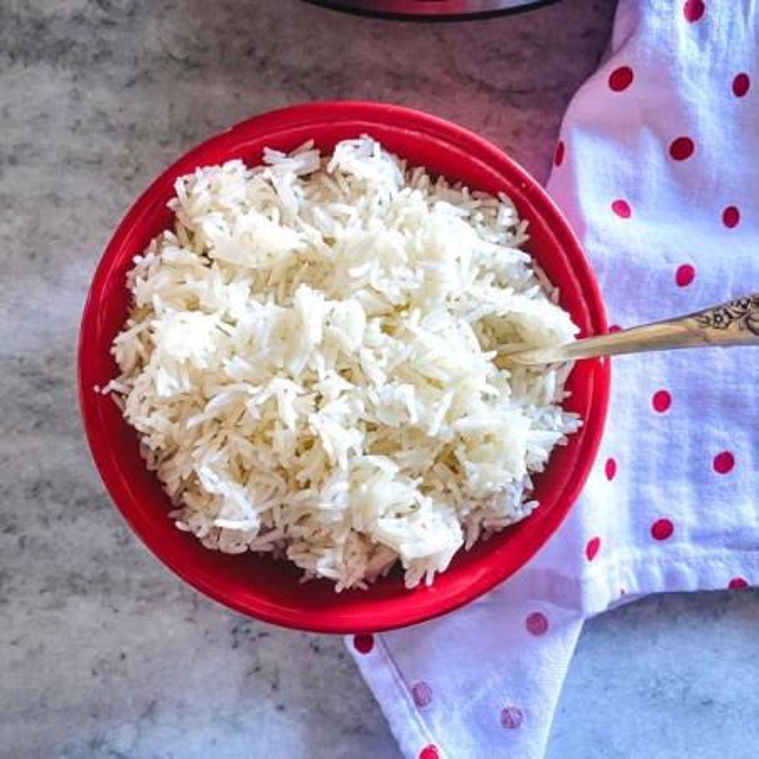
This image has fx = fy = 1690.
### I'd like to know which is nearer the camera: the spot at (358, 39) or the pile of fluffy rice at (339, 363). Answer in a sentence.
Of the spot at (358, 39) and the pile of fluffy rice at (339, 363), the lower depth value goes to the pile of fluffy rice at (339, 363).

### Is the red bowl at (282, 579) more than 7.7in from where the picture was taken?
Yes.

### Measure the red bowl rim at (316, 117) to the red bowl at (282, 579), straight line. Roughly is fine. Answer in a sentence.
Between the red bowl rim at (316, 117) and the red bowl at (282, 579), the distance is 5in.

